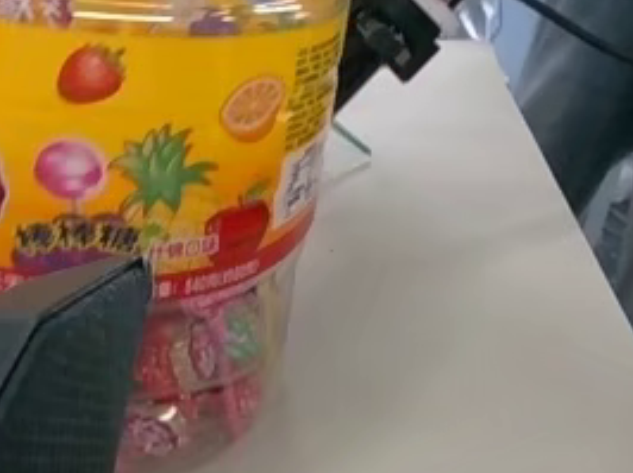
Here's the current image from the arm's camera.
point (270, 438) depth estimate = 13.3in.
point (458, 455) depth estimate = 13.6in.
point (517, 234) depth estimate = 19.6in.
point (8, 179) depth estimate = 8.7in.
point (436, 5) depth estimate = 18.3in.
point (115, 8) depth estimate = 8.0in.
